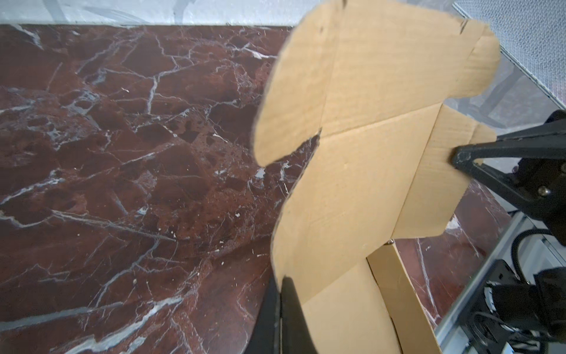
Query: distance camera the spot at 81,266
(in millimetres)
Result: 223 mm
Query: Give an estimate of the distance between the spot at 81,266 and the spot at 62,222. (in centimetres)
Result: 5.6 cm
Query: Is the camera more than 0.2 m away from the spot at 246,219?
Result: yes
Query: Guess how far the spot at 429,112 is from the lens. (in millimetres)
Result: 147 mm
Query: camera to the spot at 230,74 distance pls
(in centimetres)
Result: 41.8 cm
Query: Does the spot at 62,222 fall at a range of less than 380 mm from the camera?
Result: yes
